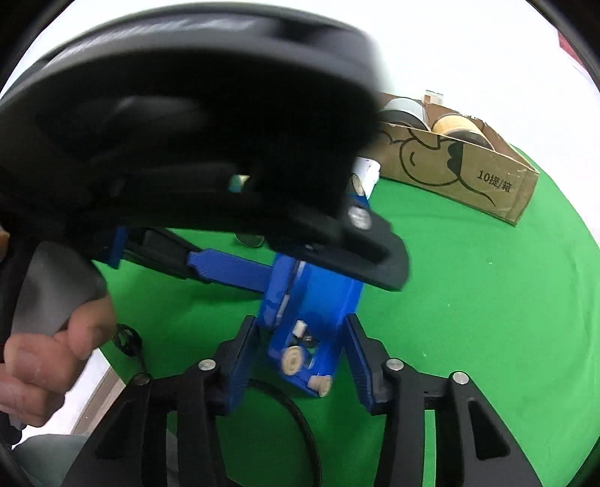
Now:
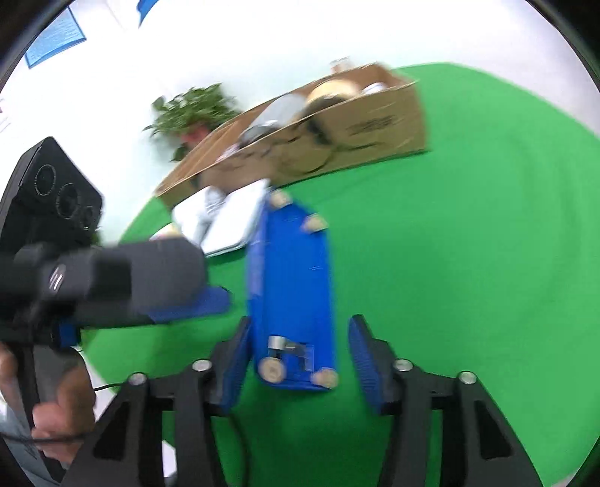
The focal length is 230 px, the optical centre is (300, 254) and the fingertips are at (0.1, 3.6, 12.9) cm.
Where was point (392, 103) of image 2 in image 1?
[518, 175]
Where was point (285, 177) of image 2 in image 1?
[399, 173]
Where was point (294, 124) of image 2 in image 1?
[442, 136]
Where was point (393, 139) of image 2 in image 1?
[499, 201]
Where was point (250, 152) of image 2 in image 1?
[387, 131]
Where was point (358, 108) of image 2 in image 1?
[495, 162]
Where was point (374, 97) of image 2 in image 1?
[510, 162]
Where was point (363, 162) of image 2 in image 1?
[468, 203]
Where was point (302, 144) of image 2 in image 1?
[437, 156]
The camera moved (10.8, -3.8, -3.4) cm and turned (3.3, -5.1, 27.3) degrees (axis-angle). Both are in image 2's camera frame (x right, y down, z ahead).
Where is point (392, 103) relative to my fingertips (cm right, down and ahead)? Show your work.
Same point in image 1: (518, 175)
Lens distortion: too large to triangulate
Depth ≈ 18.9 cm
Right of the camera ≈ 9.7 cm
Down from the camera ≈ -16.0 cm
Offset = (right, down, depth) - fingertips = (9.7, -16.0, 18.9) - (0.1, 3.6, 12.9) = (9.6, -19.6, 6.0) cm
Between the fingers? no
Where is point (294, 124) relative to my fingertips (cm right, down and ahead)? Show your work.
Same point in image 1: (442, 136)
Lens distortion: too large to triangulate
Depth ≈ 23.0 cm
Right of the camera ≈ -0.7 cm
Down from the camera ≈ -14.8 cm
Offset = (right, down, depth) - fingertips = (-0.7, -14.8, 23.0) - (0.1, 3.6, 12.9) = (-0.8, -18.4, 10.1) cm
Between the fingers? no
